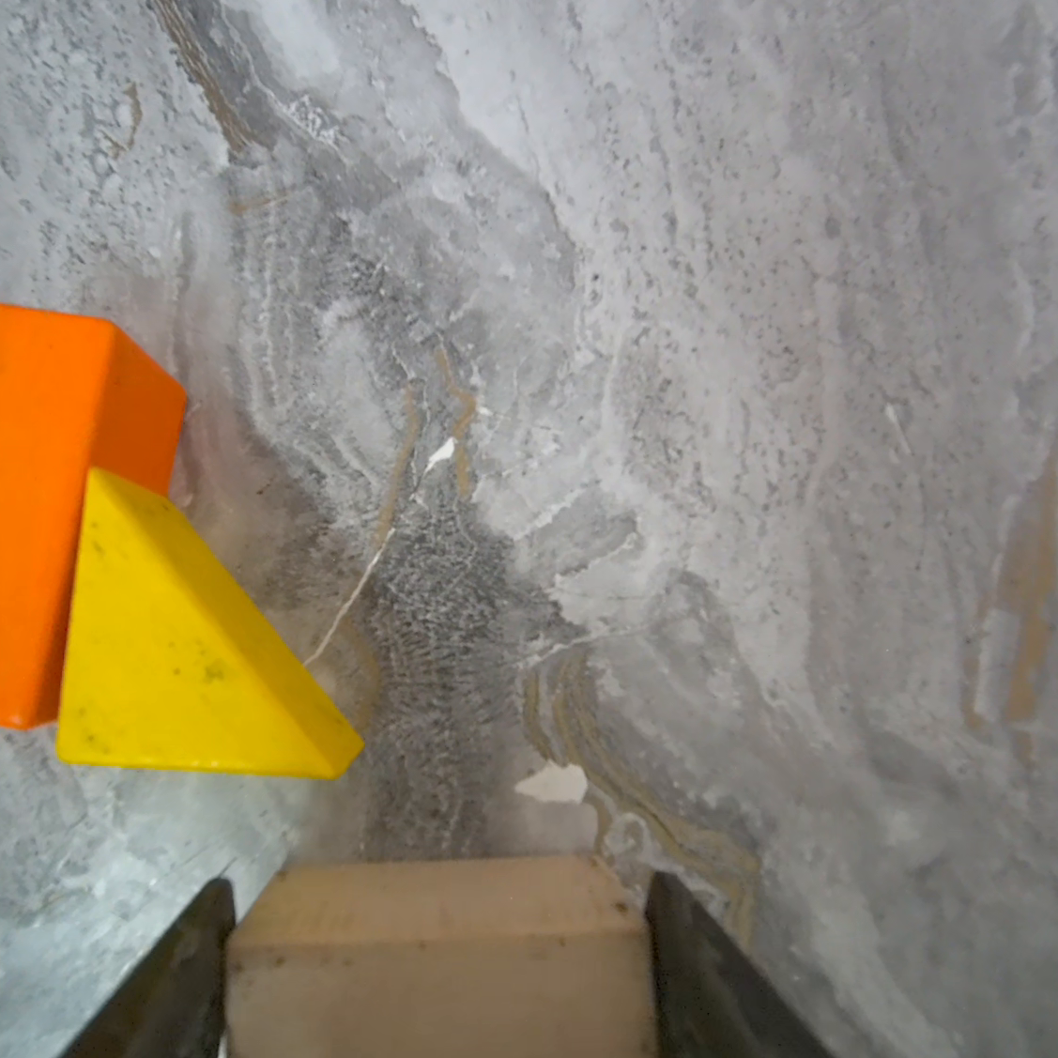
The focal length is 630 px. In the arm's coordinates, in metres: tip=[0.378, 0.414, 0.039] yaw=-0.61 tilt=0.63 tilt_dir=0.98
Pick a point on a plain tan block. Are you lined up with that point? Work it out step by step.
Plain tan block: at (437, 983)
Where the gripper would land, going straight down: (449, 914)
Offset right in the picture ≈ -0.001 m
Offset up in the picture ≈ -0.002 m
Picture right, in the arm's axes = (cos(yaw), sin(yaw)) = (cos(-0.61), sin(-0.61)) = (0.820, -0.573)
Picture up, in the arm's axes = (-sin(yaw), cos(yaw)) = (0.573, 0.820)
Move = offset right · picture right + offset up · picture up = -0.001 · (0.820, -0.573) + (-0.002) · (0.573, 0.820) = (-0.002, -0.001) m
Goal = tip + move = (0.378, 0.414) + (-0.002, -0.001) = (0.376, 0.413) m
Length of the move = √((-0.002)² + (-0.001)²) = 0.002 m
Lined up (within 0.02 m)? 0.002 < 0.02, so yes
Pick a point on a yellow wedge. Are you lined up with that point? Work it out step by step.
Yellow wedge: at (174, 645)
Where the gripper would land, going straight down: (449, 914)
Offset right in the picture ≈ -0.040 m
Offset up in the picture ≈ 0.037 m
Picture right, in the arm's axes = (cos(yaw), sin(yaw)) = (cos(-0.61), sin(-0.61)) = (0.820, -0.573)
Picture up, in the arm's axes = (-sin(yaw), cos(yaw)) = (0.573, 0.820)
Move = offset right · picture right + offset up · picture up = -0.040 · (0.820, -0.573) + 0.037 · (0.573, 0.820) = (-0.012, 0.053) m
Goal = tip + move = (0.378, 0.414) + (-0.012, 0.053) = (0.366, 0.467) m
Length of the move = √((-0.012)² + 0.053²) = 0.054 m
Lined up (within 0.02 m)? 0.054 ≥ 0.02, so no
